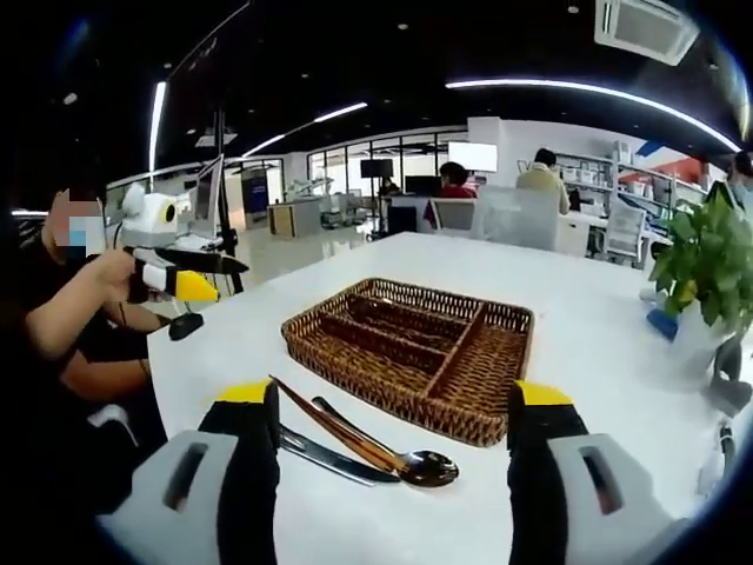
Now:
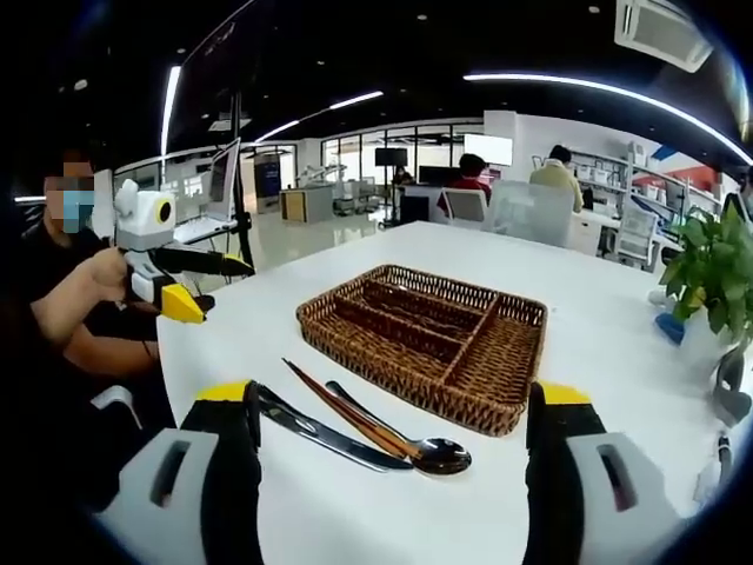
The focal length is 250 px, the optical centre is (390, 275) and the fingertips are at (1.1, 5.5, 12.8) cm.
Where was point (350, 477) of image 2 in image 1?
[338, 491]
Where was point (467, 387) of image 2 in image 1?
[453, 399]
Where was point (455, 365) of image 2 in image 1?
[440, 377]
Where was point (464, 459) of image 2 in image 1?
[451, 471]
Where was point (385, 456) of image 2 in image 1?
[372, 469]
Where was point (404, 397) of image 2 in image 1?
[389, 410]
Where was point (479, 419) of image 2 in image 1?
[466, 430]
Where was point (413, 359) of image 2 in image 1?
[398, 372]
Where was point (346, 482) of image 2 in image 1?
[335, 496]
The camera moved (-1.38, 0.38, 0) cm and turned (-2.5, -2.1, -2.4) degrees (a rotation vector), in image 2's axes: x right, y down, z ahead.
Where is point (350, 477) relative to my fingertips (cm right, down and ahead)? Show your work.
Same point in image 1: (338, 491)
Lens distortion: too large to triangulate
Depth by eye ≈ 17.5 cm
Right of the camera ≈ -3.8 cm
Down from the camera ≈ 19.0 cm
Offset = (right, down, depth) − fingertips = (-3.8, 19.0, 17.5) − (1.1, 5.5, 12.8) = (-4.9, 13.5, 4.7) cm
Is that point where the fingertips would close? no
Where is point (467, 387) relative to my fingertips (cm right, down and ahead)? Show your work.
Same point in image 1: (453, 399)
Lens distortion: too large to triangulate
Depth by eye ≈ 28.1 cm
Right of the camera ≈ 9.7 cm
Down from the camera ≈ 14.2 cm
Offset = (right, down, depth) − fingertips = (9.7, 14.2, 28.1) − (1.1, 5.5, 12.8) = (8.6, 8.7, 15.3) cm
Is that point where the fingertips would close? no
